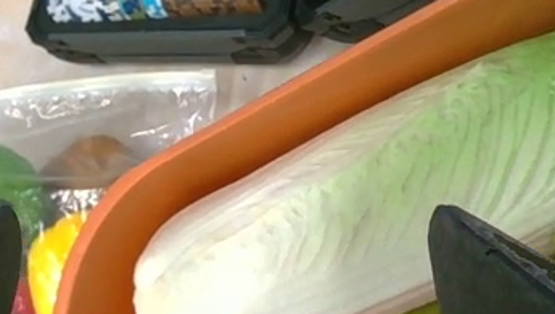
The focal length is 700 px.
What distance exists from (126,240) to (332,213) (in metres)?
0.09

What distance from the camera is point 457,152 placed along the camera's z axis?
246 millimetres

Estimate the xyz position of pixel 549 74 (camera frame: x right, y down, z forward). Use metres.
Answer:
(0.095, -0.029, 0.247)

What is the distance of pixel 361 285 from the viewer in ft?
0.82

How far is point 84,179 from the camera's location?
1.402ft

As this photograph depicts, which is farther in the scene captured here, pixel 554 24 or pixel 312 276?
pixel 554 24

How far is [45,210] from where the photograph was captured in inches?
15.66

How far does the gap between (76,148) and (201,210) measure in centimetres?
19.3

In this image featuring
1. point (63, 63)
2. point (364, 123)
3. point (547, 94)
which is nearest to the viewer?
point (547, 94)

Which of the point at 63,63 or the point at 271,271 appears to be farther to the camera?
the point at 63,63

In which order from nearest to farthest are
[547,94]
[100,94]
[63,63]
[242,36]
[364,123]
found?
[547,94] → [364,123] → [242,36] → [100,94] → [63,63]

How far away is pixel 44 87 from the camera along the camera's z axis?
461 millimetres

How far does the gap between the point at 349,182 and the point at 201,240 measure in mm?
61

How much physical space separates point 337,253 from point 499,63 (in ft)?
0.30

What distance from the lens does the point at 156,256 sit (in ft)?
0.91

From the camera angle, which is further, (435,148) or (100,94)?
(100,94)

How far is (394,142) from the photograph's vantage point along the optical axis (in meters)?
0.26

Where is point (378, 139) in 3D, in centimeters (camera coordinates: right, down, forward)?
(3.7, -0.7, 25.9)

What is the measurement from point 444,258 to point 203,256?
13.9 centimetres

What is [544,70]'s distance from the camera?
0.25 metres

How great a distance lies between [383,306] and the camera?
10.13 inches

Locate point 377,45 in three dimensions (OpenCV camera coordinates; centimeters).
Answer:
(3.7, -4.2, 26.0)

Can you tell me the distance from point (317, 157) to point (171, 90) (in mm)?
195
